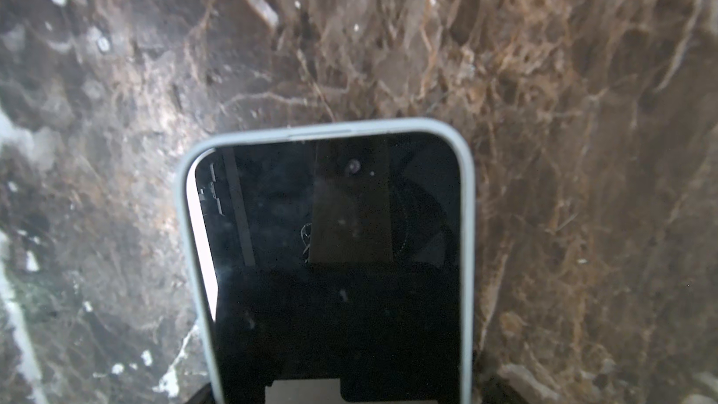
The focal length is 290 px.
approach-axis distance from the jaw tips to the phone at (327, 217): 0.015 meters
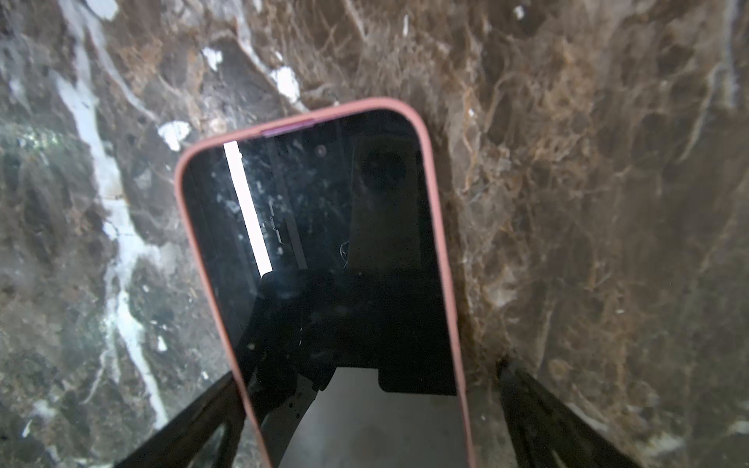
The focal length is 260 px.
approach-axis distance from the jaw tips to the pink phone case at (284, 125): 0.024 meters
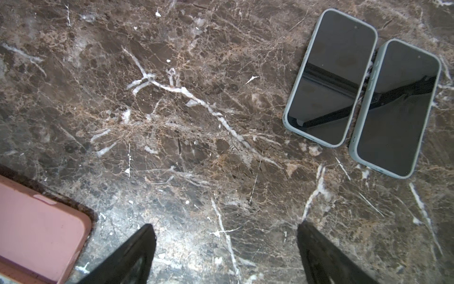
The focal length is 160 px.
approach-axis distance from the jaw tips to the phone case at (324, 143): 0.098 meters
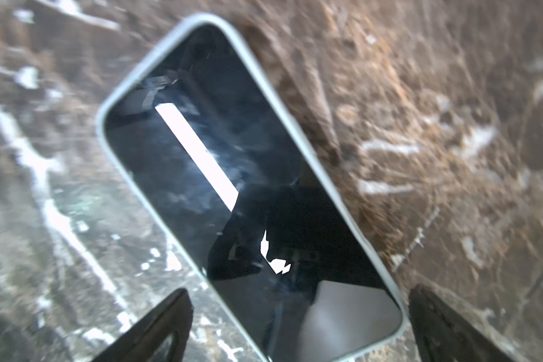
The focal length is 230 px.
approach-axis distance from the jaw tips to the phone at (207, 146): 0.029 meters
